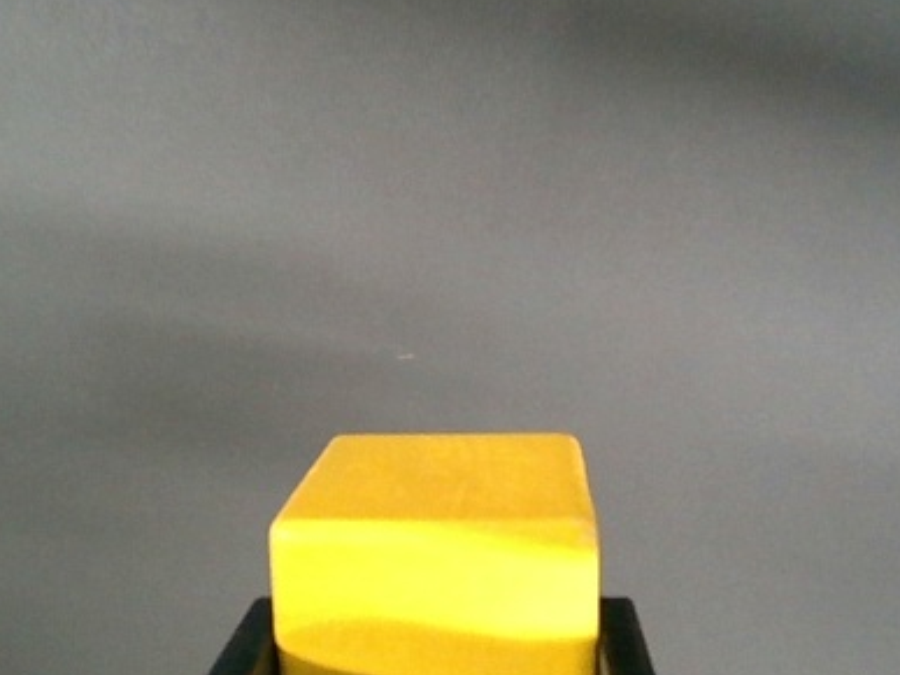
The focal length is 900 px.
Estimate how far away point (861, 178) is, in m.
0.382
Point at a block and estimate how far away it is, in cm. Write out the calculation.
Location: (433, 557)
Edge pixels: (275, 626), (596, 626)
Span in pixels = 596 − 275 = 321 px
Real span ≈ 4.9 cm
Depth = focal length × real span ÷ span in pixels = 900 × 4.9 ÷ 321 = 13.7 cm
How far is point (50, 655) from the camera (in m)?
0.424
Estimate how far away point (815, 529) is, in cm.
41.4
